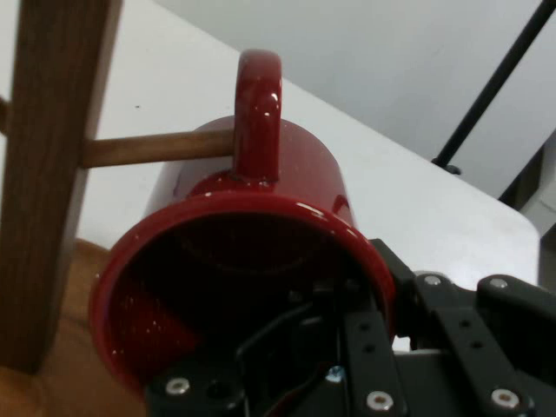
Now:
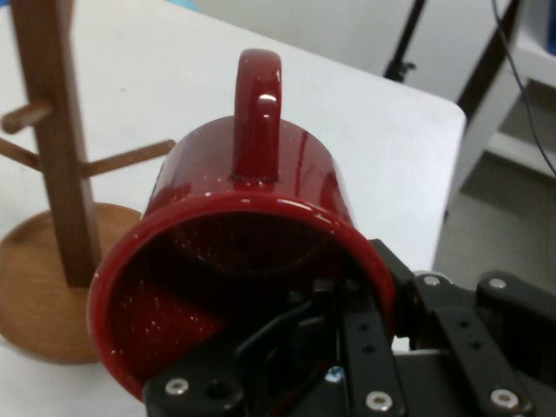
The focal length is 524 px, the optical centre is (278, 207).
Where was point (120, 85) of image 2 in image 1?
[134, 102]
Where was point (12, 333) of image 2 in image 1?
out of view
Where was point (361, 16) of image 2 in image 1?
[394, 117]
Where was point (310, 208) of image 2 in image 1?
moved
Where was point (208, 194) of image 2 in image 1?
moved
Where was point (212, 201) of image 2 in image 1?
moved
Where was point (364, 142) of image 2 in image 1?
[429, 238]
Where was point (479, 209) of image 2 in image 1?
hidden
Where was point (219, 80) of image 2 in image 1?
hidden
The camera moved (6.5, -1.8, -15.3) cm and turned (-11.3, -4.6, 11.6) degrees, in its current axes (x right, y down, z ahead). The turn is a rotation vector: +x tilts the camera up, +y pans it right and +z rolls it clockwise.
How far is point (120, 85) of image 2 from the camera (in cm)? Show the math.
Same point in image 1: (134, 102)
Lens distortion: small
Corrected for the turn = (134, 102) rotated by (11.3, 4.6, -11.6) degrees = (142, 22)
Parallax in y = 22 - 85 = -63 px
Pixels from centre = 22 - 207 = -185 px
Depth = (focal length · move down - pixels from centre · move ahead) / parallax = (524 · (-1.8) - (-185) · (-15.3)) / (-63) = (-943.2 - 2830.5) / (-63) = -3773.7 / (-63) = 59.9 cm
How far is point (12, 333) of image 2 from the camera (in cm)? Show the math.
Same point in image 1: out of view, so can't triangulate
Depth ≈ 37.9 cm
